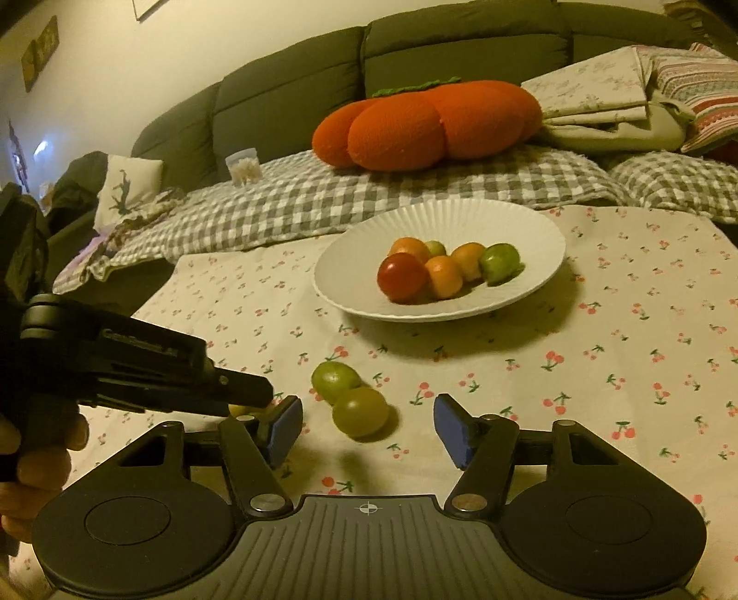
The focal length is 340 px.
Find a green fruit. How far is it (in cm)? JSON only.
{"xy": [331, 378], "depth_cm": 20.8}
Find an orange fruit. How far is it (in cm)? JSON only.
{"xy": [447, 280], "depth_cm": 25.2}
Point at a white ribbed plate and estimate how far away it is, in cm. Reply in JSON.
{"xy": [344, 276], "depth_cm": 29.6}
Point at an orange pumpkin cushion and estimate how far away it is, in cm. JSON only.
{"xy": [475, 119], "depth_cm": 35.4}
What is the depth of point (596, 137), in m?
0.409
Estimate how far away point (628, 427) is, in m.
0.140
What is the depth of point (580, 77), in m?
0.440
